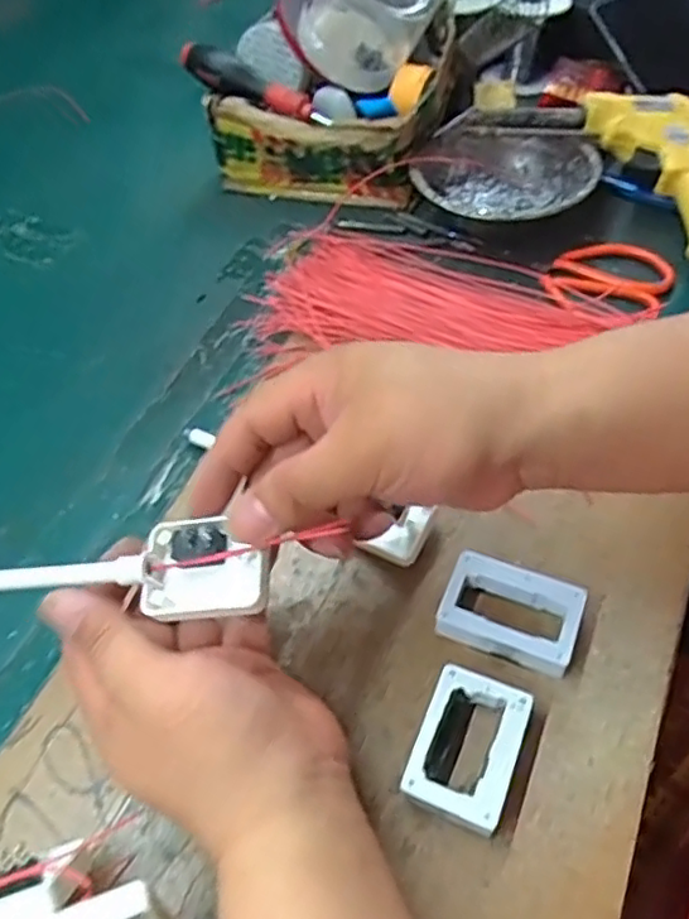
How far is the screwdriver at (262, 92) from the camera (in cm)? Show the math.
Opposite edges: (179, 55), (332, 122)
Actual size parallel to the image plane: about 12.5 cm
Apparent size = sqrt((332 - 179)^2 + (122 - 55)^2) = 167 px
Focal length: about 730 px
Distance from the camera = focal length * actual size / apparent size = 730 * 12.5 / 167 = 54.6 cm
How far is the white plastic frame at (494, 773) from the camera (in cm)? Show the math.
Opposite edges: (495, 680), (444, 815)
Actual size parallel to the image plane: about 6.0 cm
Apparent size = sqrt((495 - 444)^2 + (815 - 680)^2) = 144 px
Distance from the camera = focal length * actual size / apparent size = 730 * 6.0 / 144 = 30.4 cm
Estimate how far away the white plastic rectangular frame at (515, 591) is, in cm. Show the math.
Opposite edges: (445, 590), (578, 636)
Actual size parallel to the image plane: about 6.5 cm
Apparent size = sqrt((578 - 445)^2 + (636 - 590)^2) = 141 px
Distance from the camera = focal length * actual size / apparent size = 730 * 6.5 / 141 = 33.7 cm
